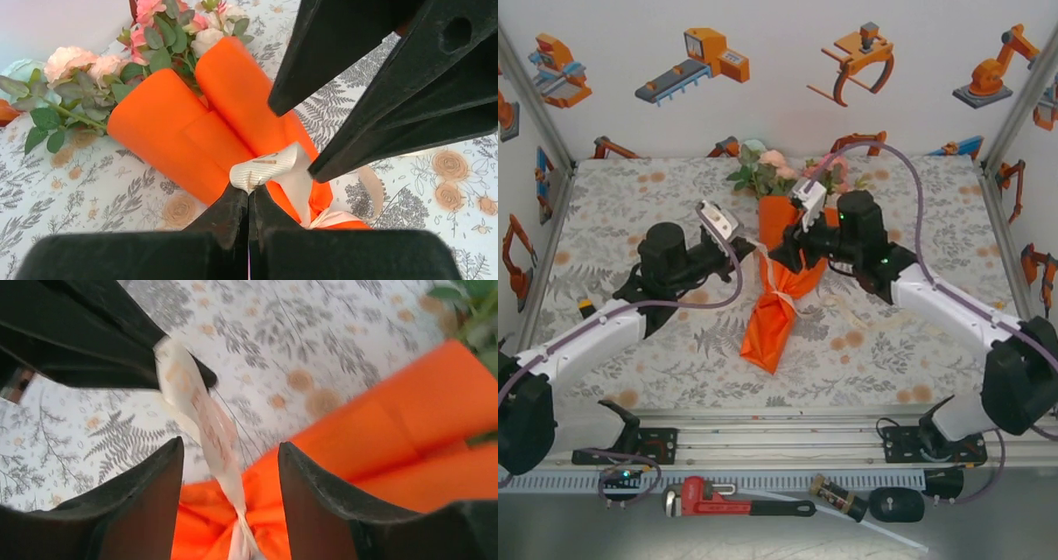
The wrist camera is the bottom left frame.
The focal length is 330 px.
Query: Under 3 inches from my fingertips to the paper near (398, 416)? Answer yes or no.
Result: no
